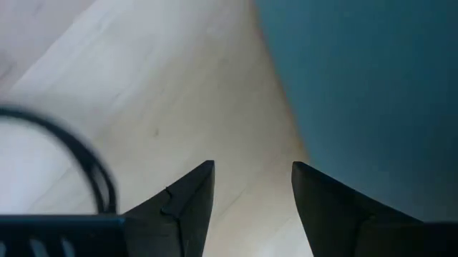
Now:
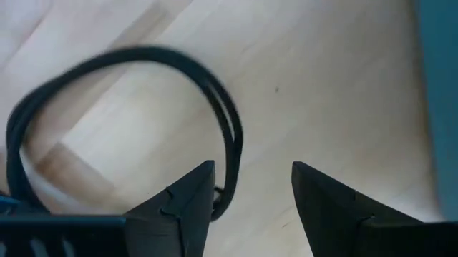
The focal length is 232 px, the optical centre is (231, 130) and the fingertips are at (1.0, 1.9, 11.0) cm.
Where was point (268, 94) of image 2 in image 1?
[148, 137]
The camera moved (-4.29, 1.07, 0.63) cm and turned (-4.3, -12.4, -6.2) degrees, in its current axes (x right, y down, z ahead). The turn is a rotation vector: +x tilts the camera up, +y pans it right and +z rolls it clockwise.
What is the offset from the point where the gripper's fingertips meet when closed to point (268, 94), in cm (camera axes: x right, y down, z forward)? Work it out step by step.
Match in image 1: (148, 137)
Lens distortion: small
Corrected for the turn = (148, 137) rotated by (4.3, 12.4, 6.2) degrees = (202, 114)
Parallax in x = 202 - 268 = -66 px
Pixels from centre = 202 - 231 = -29 px
Depth = (focal length * move right - pixels from centre * move ahead) / parallax = (232 * (-4.29) - (-29) * 0.63) / (-66) = (-995.28 - (-18.27)) / (-66) = -977.01 / (-66) = 14.8 cm
Right of the camera = (x - centre x) * depth / focal length = (268 - 231) * 14.8 / 232 = 2.4 cm
Down from the camera = (y - centre y) * depth / focal length = (94 - 130) * 14.8 / 232 = -2.3 cm
From the fingertips = (right, down, depth) - fingertips = (2.4, -2.3, 14.8) - (1.0, 1.9, 11.0) = (1.4, -4.2, 3.8) cm
Would closing now pinch that exact spot? no
